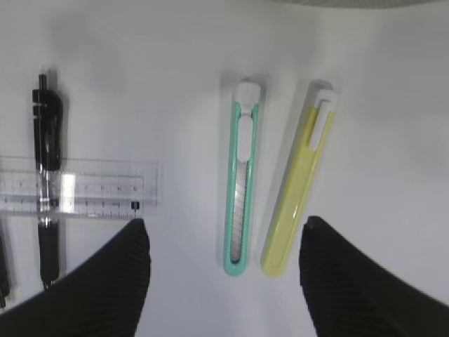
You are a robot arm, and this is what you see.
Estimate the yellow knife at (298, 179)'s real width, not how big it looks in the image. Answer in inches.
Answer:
Roughly 0.6 in
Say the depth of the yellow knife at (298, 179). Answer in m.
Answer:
Roughly 0.220 m
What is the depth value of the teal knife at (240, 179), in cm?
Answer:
Roughly 22.5 cm
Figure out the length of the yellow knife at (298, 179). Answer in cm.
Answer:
Roughly 12.8 cm
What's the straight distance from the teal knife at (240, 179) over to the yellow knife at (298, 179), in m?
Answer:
Roughly 0.037 m
